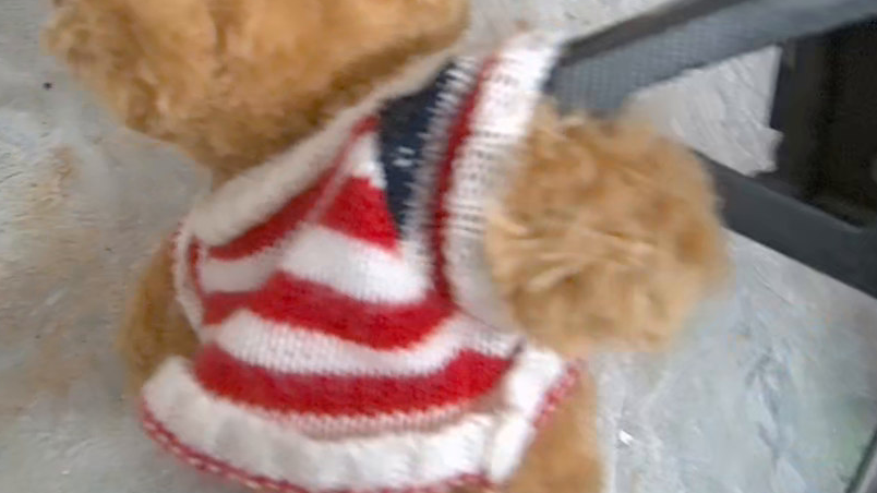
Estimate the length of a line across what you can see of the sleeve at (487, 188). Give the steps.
Physical size ~ 5.0 cm
Endpoints: (467, 312), (513, 41)
Apparent size = sqrt((513 - 467)**2 + (312 - 41)**2) = 275 px
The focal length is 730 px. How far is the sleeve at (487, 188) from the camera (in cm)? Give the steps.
Depth = focal length * physical size / apparent size = 730 * 5.0 / 275 = 13.3 cm
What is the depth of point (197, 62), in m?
0.16
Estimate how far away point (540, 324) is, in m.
0.13
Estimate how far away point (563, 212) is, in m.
0.13
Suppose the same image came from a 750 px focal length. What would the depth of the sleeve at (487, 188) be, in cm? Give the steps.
Depth = focal length * physical size / apparent size = 750 * 5.0 / 275 = 13.6 cm
